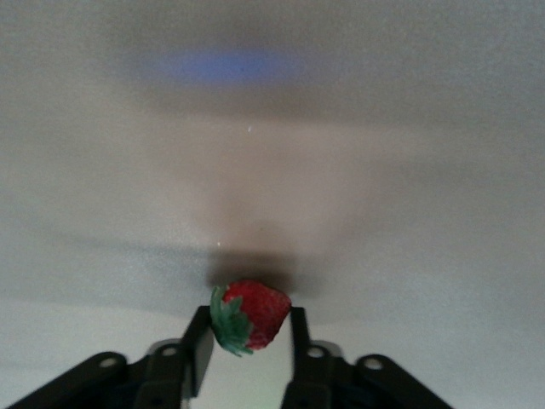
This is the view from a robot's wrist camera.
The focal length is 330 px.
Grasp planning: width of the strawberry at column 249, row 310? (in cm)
That'd be about 3.1cm.

